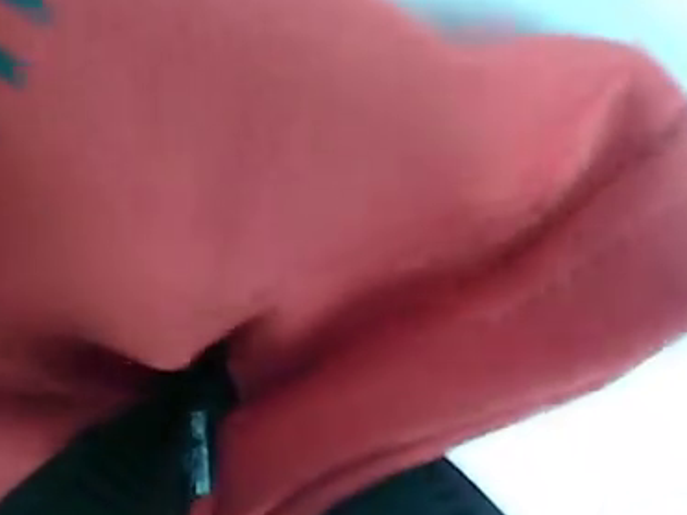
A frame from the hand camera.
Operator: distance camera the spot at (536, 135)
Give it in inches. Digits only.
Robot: 3.7
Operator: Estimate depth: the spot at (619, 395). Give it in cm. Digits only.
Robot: 12.3
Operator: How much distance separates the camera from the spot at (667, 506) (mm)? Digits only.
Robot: 136
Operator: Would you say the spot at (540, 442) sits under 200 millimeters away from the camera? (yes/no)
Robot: yes
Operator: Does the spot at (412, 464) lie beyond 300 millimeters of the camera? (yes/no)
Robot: no
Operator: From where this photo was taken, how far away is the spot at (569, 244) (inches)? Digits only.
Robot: 4.1
